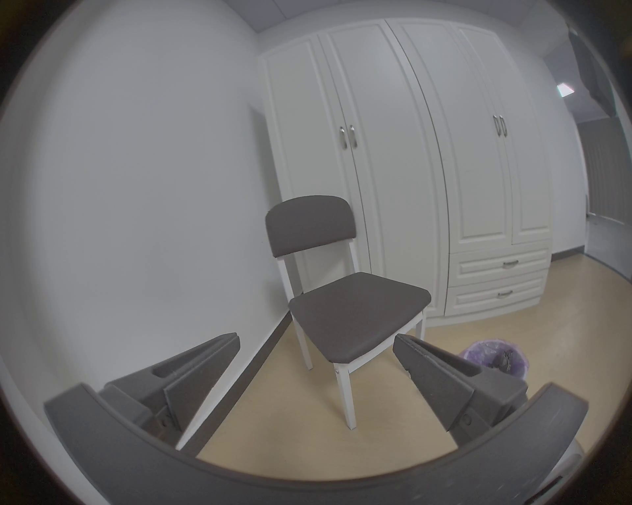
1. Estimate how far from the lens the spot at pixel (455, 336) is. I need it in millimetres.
The spot at pixel (455, 336) sits about 700 millimetres away.
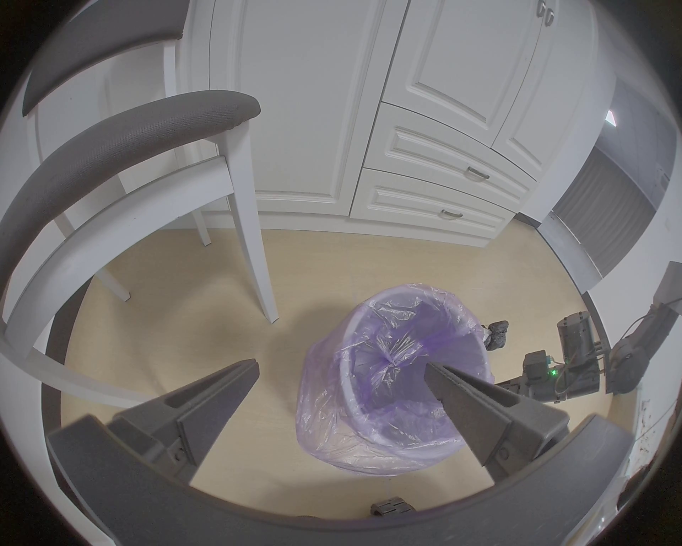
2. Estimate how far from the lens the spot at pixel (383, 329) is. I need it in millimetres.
The spot at pixel (383, 329) sits about 256 millimetres away.
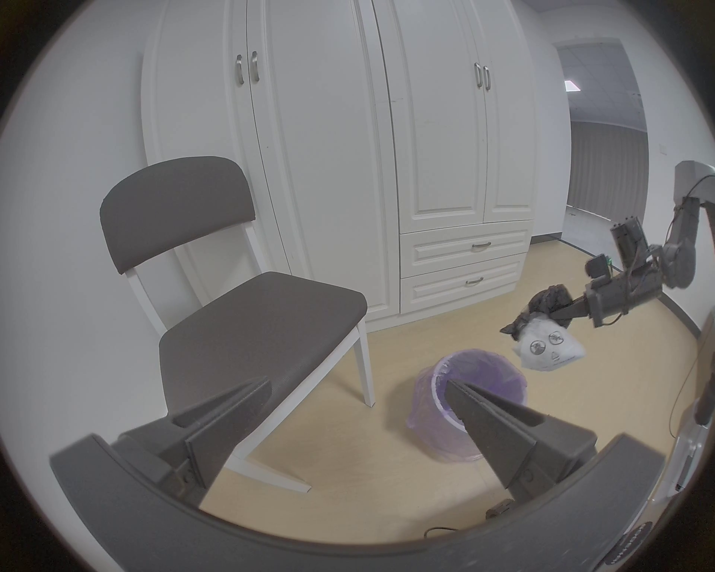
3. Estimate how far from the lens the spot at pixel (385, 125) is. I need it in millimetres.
The spot at pixel (385, 125) sits about 477 millimetres away.
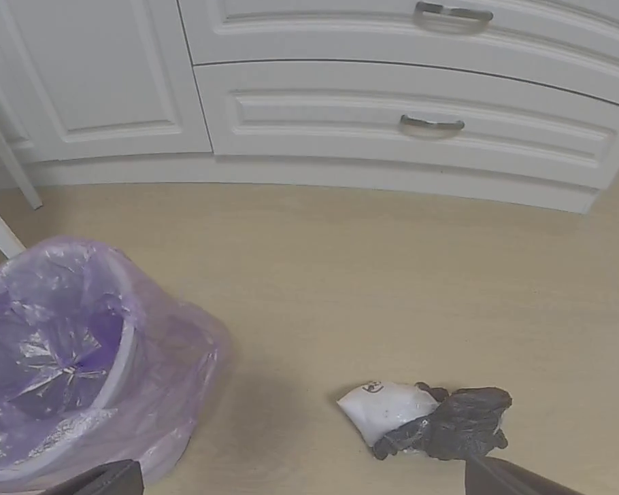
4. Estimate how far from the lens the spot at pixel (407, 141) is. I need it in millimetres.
The spot at pixel (407, 141) sits about 614 millimetres away.
